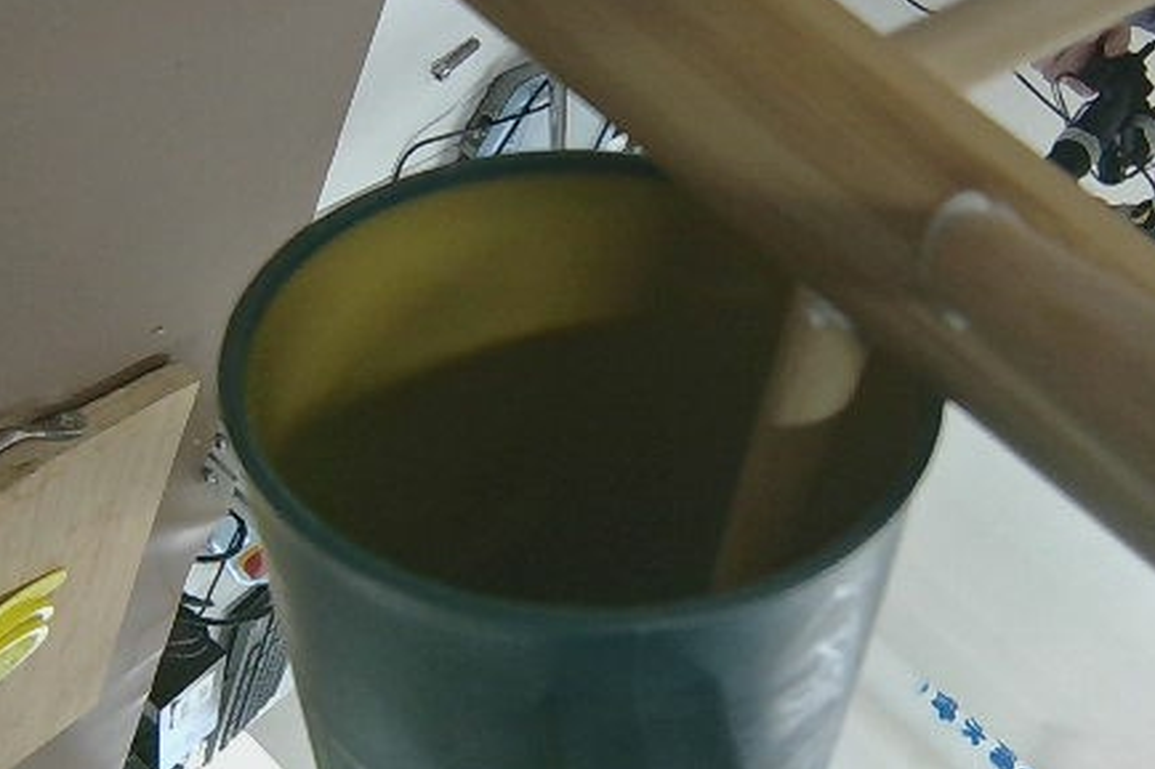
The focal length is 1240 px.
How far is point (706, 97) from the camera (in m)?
0.126
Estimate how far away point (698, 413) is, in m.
0.160
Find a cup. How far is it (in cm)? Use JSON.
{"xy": [496, 373], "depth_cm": 16.1}
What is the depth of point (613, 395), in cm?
16.2
